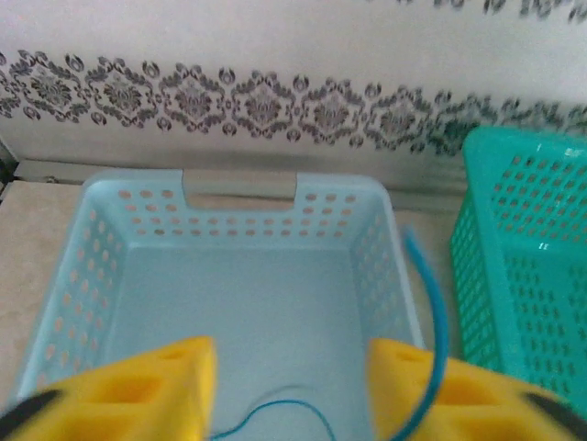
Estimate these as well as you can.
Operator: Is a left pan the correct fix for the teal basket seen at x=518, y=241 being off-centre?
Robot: No.
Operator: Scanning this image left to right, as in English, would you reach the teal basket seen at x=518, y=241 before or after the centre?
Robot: After.
